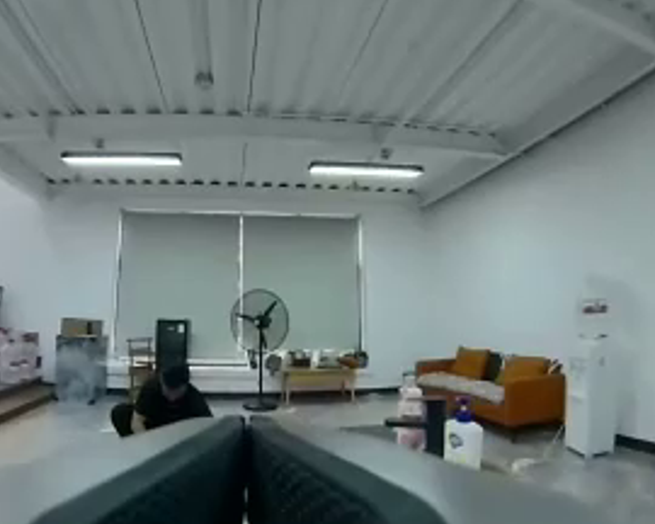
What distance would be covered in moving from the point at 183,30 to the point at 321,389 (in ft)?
13.598

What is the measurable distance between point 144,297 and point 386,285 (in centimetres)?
328.8

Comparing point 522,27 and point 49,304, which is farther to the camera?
point 49,304

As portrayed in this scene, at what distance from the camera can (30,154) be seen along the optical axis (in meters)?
3.222

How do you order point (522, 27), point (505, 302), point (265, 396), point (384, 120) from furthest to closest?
point (265, 396) → point (505, 302) → point (384, 120) → point (522, 27)

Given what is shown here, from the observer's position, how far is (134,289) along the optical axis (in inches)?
171.40

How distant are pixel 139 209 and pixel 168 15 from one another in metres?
3.232

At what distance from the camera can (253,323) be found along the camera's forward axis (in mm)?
4247

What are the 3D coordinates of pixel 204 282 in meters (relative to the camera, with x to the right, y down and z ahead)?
(-1.599, 0.283, 4.617)

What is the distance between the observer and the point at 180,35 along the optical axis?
1.948 m

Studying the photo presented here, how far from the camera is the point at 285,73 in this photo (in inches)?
98.03

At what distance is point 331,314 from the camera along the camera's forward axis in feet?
16.336

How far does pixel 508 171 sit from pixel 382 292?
2.245m

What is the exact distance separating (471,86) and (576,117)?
0.926 meters

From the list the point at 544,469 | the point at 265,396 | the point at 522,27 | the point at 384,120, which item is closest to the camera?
the point at 522,27

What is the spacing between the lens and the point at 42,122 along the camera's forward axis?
2487mm

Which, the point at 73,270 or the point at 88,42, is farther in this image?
the point at 73,270

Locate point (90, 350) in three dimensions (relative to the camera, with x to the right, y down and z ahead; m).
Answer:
(-2.732, 1.087, 3.677)

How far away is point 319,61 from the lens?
2382 mm

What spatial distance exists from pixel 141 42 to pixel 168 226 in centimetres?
298.6

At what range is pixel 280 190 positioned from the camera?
196.01 inches

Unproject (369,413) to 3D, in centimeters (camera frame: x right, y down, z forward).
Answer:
(50.3, 168.5, 399.6)

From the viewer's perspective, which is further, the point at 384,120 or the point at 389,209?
the point at 389,209
